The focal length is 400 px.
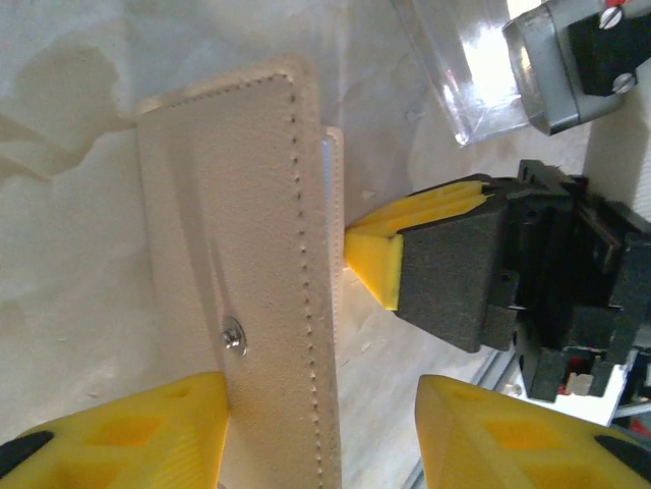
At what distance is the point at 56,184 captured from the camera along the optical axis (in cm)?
10.8

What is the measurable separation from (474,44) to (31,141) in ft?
0.767

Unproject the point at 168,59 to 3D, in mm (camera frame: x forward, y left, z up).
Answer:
(123, 47, 58)

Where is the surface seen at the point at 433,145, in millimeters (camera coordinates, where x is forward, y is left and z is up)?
(228, -66, 59)

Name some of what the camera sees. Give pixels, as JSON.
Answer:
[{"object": "clear card", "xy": [459, 70]}]

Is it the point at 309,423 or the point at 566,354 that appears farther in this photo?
the point at 566,354

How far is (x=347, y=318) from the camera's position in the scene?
20.0 centimetres

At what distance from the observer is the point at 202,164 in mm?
92

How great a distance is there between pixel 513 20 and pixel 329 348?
123 mm

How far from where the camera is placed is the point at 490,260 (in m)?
0.144

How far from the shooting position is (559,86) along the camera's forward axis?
0.129 m

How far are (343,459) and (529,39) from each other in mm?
210

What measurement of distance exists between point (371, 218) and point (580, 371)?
0.323 ft

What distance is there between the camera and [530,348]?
14.4 cm

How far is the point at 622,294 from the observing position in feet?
0.376

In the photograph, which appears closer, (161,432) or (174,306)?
(161,432)

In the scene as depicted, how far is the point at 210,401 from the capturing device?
0.080 m
